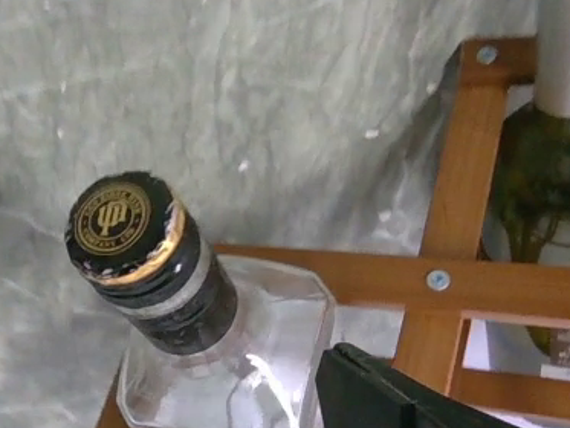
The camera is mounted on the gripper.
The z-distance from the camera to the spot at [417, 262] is 25.5 cm.
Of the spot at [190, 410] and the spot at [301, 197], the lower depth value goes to the spot at [190, 410].
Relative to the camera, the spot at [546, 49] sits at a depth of 25.7 cm.
